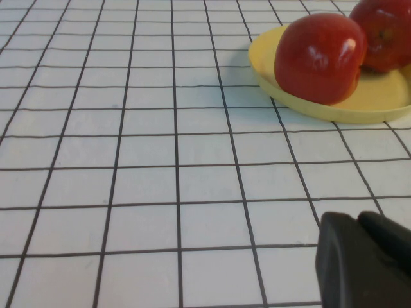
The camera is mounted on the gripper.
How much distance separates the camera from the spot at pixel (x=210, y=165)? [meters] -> I'd say 0.305m.
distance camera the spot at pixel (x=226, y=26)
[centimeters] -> Looks like 50.2cm.
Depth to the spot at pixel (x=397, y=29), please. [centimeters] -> 35.9cm or so.
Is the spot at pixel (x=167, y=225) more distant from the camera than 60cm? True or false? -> False
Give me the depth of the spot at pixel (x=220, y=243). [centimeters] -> 25.0cm.
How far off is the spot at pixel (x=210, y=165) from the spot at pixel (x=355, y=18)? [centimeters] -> 21.6cm
